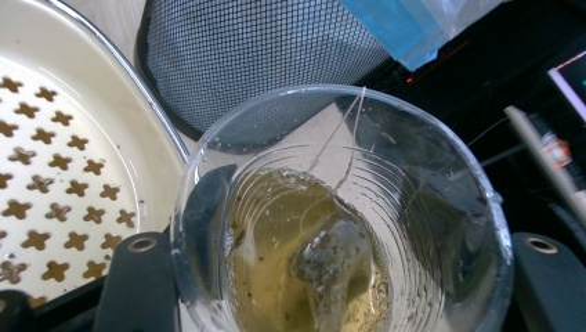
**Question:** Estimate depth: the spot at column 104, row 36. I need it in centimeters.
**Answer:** The depth is 12.6 centimeters.

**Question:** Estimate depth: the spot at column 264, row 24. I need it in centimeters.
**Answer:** The depth is 20.9 centimeters.

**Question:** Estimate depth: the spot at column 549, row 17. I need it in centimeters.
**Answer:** The depth is 136.1 centimeters.

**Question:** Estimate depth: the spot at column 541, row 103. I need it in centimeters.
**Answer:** The depth is 134.4 centimeters.

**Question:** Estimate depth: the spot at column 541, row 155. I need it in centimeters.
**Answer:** The depth is 132.8 centimeters.

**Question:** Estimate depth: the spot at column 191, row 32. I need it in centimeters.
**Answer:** The depth is 22.7 centimeters.

